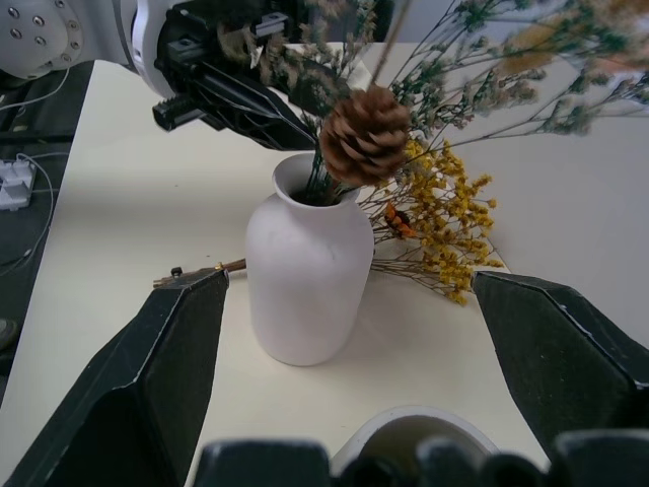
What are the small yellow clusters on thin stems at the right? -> They look like a bunch of dried yellow flowers.
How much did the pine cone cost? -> Can't tell from the photo.
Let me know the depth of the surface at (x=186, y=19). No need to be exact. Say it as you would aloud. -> one hundred eighty-four millimetres
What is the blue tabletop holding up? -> The tabletop is off-white, not blue; a vase stands on it.
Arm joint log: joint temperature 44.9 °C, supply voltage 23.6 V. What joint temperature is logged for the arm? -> The logged joint temperature is 44.9 °C.
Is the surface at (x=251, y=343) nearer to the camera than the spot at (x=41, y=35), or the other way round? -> the spot at (x=41, y=35)
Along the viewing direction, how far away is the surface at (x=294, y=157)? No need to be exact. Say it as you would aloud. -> two hundred eleven millimetres
